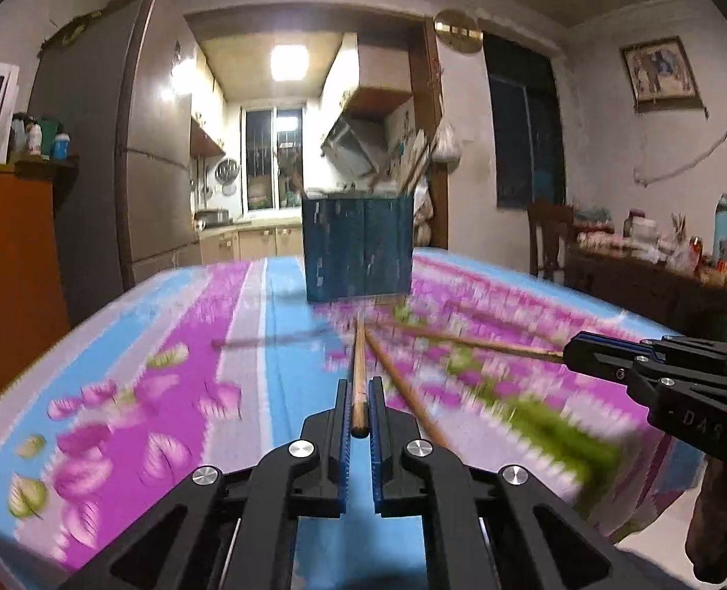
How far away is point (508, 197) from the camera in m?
1.812

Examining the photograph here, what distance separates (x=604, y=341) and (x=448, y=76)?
1902 mm

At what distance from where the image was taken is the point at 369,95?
5.900ft

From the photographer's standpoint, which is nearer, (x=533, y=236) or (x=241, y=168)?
(x=533, y=236)

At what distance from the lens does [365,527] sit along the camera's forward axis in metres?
0.104

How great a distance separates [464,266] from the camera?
0.638 meters

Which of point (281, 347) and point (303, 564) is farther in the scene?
point (281, 347)

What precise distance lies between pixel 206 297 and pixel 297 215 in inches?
123.60

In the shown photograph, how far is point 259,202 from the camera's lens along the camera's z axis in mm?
3515

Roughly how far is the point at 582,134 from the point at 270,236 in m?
3.068

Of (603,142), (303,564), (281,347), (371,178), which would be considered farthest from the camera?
(371,178)

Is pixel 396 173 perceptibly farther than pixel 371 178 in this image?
No

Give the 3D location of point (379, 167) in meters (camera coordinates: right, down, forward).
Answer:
(0.128, -1.011, 2.349)

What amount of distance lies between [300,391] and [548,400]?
6.82 inches

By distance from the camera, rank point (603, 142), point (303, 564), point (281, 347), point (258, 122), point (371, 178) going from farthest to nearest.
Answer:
point (258, 122), point (371, 178), point (603, 142), point (281, 347), point (303, 564)

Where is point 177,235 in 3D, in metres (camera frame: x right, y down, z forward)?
(-0.733, -0.241, 1.071)

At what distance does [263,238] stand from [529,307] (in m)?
3.049

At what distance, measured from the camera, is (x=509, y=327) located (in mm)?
311

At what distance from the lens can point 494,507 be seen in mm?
61

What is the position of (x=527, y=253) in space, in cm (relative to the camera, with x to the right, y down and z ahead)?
(110.1, -28.6, 189.3)

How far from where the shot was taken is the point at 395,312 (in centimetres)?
36.7

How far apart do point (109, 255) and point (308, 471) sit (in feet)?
3.296

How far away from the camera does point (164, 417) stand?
6.53 inches
